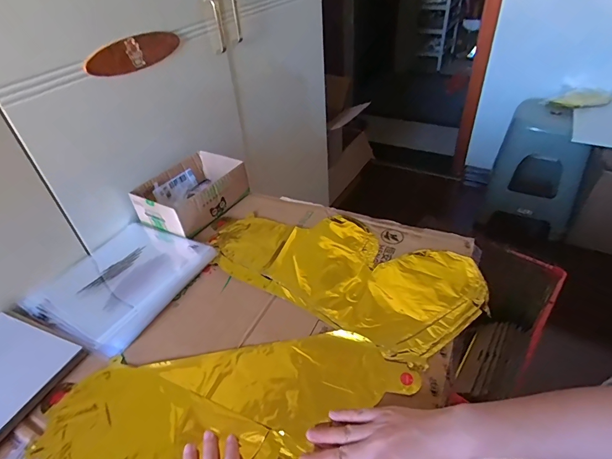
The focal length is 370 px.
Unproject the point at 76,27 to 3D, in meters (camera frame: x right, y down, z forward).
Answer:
(-0.400, -0.352, 0.642)

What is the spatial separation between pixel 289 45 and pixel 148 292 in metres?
1.102

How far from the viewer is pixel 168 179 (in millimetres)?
730

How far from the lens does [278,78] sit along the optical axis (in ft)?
4.766

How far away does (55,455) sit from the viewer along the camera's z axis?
1.271 feet

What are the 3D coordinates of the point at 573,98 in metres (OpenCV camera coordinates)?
(1.358, -0.668, 1.871)

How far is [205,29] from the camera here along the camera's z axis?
740mm

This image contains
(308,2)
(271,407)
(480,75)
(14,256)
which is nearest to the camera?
(271,407)

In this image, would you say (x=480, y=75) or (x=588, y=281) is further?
(x=480, y=75)

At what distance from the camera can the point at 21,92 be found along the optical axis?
0.540 meters

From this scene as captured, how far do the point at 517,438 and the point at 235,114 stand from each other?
807 millimetres

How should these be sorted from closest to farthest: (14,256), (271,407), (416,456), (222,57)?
(416,456)
(271,407)
(14,256)
(222,57)

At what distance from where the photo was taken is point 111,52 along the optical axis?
23.06 inches

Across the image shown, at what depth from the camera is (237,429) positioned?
39.3 centimetres

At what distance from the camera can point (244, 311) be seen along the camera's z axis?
0.530 meters

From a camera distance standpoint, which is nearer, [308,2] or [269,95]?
[308,2]

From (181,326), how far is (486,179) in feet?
6.927

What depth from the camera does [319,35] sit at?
1249 millimetres

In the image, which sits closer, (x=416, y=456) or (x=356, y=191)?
(x=416, y=456)

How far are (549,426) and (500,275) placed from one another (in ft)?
1.845

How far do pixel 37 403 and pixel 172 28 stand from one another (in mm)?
648

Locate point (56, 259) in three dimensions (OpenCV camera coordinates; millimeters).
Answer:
(-429, 51, 629)

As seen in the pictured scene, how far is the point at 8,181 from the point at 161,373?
1.378ft
